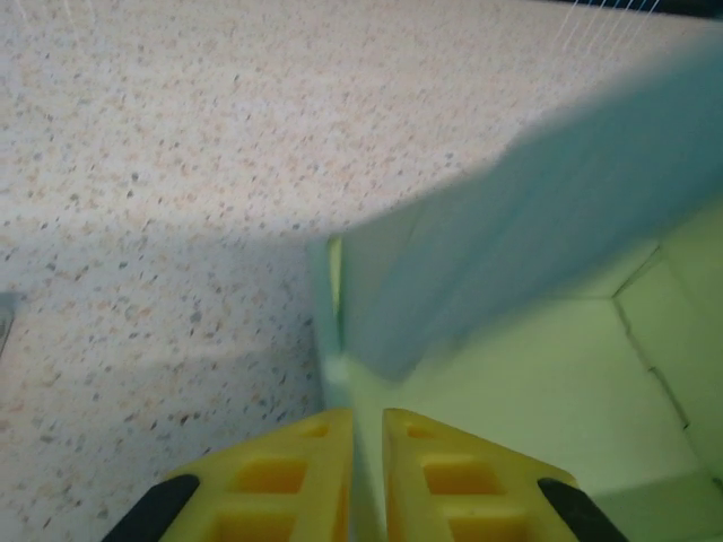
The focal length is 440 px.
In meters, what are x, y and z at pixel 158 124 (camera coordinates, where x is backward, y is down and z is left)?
(-0.232, -0.077, 0.107)

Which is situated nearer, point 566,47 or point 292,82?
point 292,82

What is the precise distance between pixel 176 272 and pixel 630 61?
0.444 metres

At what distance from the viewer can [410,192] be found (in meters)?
0.235

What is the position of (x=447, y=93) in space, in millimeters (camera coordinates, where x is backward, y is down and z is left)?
(-307, -124, -61)

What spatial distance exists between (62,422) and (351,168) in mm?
169

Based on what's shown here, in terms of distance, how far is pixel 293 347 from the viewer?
0.553 ft

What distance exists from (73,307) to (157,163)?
85 mm

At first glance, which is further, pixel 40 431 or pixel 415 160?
pixel 415 160

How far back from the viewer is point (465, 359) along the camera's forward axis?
0.168m

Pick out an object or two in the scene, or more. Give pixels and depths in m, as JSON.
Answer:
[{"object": "paper box", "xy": [510, 373], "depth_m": 0.169}]

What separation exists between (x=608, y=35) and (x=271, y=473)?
0.524 metres

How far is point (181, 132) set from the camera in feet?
0.758

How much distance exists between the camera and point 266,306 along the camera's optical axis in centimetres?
17.7

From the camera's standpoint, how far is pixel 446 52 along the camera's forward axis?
34.6 cm

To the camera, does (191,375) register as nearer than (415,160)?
Yes

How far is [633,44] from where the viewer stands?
0.433m

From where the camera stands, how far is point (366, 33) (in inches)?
13.37
